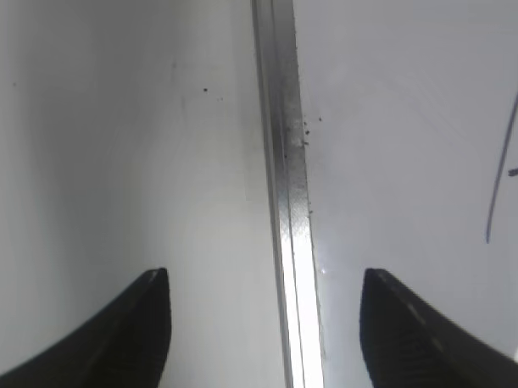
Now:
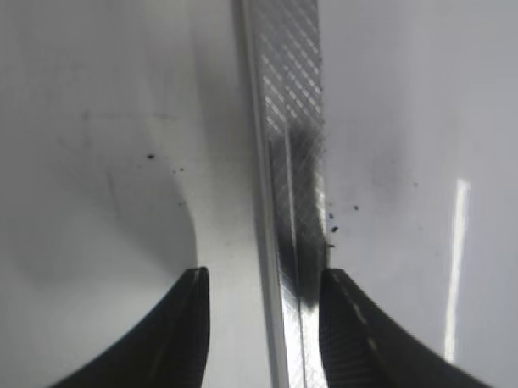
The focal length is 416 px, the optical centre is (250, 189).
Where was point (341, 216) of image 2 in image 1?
[313, 127]
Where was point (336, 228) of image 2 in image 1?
[310, 135]
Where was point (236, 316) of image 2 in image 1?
[250, 192]
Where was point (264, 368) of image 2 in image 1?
[268, 233]
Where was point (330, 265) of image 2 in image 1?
[307, 159]
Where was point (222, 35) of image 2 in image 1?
[247, 25]
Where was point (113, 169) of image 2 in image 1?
[187, 94]
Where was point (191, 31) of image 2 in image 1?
[231, 23]
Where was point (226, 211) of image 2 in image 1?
[246, 123]
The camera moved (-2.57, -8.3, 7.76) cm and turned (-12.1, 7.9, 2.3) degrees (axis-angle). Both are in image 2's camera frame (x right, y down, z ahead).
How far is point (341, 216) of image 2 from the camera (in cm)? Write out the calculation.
In image 1: (313, 127)
Lens distortion: small
Corrected for the turn = (313, 127) rotated by (12.1, -7.9, -2.3) degrees = (252, 33)
Parallax in y = 33 - 216 = -183 px
Pixels from centre = 33 - 189 = -156 px
Depth = (focal length * move down - pixels from centre * move ahead) / parallax = (416 * (-8.3) - (-156) * 7.76) / (-183) = (-3452.8 - (-1210.56)) / (-183) = -2242.24 / (-183) = 12.3 cm
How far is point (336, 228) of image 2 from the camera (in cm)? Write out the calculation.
In image 1: (310, 135)
Lens distortion: small
Corrected for the turn = (310, 135) rotated by (12.1, -7.9, -2.3) degrees = (250, 41)
Parallax in y = 41 - 228 = -187 px
Pixels from centre = 41 - 189 = -148 px
Depth = (focal length * move down - pixels from centre * move ahead) / parallax = (416 * (-8.3) - (-148) * 7.76) / (-187) = (-3452.8 - (-1148.48)) / (-187) = -2304.32 / (-187) = 12.3 cm
